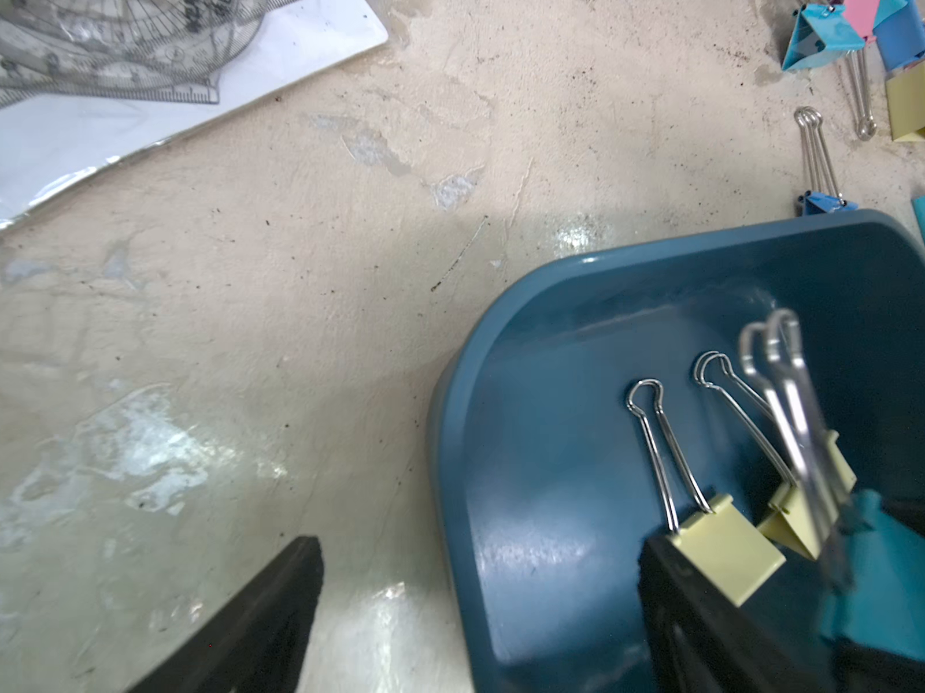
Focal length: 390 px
The blue clip at pixel (824, 37) relative to the end effector axis, up/down, as seen from the wrist camera? Reply in plain English.

Jog 13.5 centimetres up.

From the fingertips, how far forward (along the gripper axis) is the blue clip at pixel (824, 37)? Reply in plain English.

About 22.9 centimetres.

What is the current distance between the fingertips and the yellow binder clip at pixel (717, 540)? Reply in plain English.

approx 13.2 centimetres

Tell me whether the blue clip at pixel (824, 37) is left or right of the end effector. Reply in plain English.

Hmm, right.

